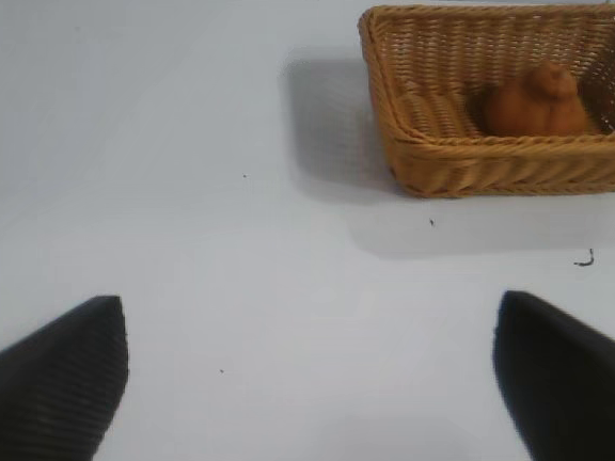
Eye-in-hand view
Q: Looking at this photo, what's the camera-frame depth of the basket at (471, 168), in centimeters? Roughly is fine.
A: 42 cm.
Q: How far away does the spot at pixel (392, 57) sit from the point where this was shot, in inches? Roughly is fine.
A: 21 in.
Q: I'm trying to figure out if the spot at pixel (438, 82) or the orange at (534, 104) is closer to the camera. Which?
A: The orange at (534, 104).
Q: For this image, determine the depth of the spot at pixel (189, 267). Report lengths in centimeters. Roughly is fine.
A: 43 cm.
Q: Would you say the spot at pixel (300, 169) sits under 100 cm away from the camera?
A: Yep.
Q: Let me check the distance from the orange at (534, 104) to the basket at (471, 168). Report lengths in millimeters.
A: 103 mm.
